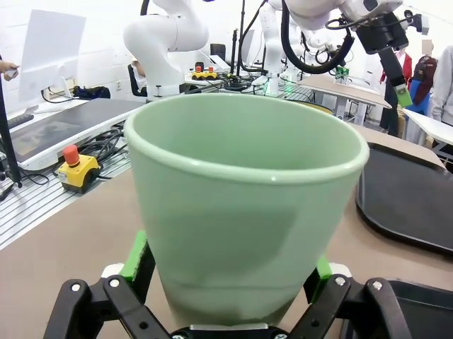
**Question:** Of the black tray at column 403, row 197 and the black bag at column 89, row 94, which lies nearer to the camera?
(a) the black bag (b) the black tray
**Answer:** (b) the black tray

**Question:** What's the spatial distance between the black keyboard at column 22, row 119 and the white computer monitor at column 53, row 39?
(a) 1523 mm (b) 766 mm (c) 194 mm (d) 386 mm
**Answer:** (d) 386 mm

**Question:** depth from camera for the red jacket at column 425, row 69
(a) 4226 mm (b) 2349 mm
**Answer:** (b) 2349 mm

